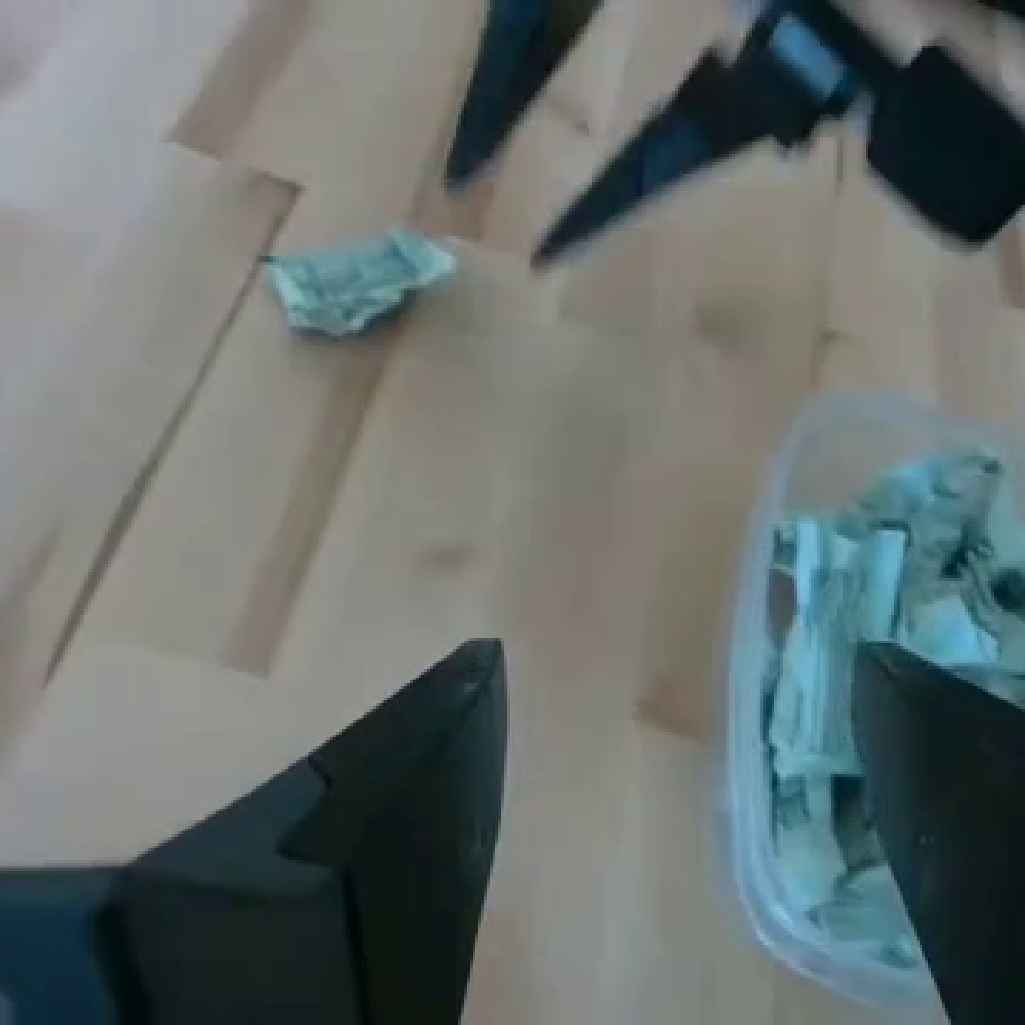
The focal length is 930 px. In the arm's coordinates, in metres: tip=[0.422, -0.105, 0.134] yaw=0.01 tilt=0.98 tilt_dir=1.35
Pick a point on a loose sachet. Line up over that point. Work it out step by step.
Loose sachet: at (357, 280)
Going straight down, the gripper lands at: (475, 895)
Error right in the picture ≈ -0.051 m
Error up in the picture ≈ 0.166 m
Picture right, in the arm's axes = (cos(yaw), sin(yaw)) = (cos(0.01), sin(0.01)) = (1.000, 0.010)
Picture up, in the arm's axes = (-sin(yaw), cos(yaw)) = (-0.010, 1.000)
Move = error right × picture right + error up × picture up = -0.051 × (1.000, 0.010) + 0.166 × (-0.010, 1.000) = (-0.053, 0.165) m
New position = tip + move = (0.422, -0.105) + (-0.053, 0.165) = (0.369, 0.060) m
Distance to move = √((-0.053)² + 0.165²) = 0.173 m
Lined up before moving (within 0.02 m)? 0.173 ≥ 0.02, so no
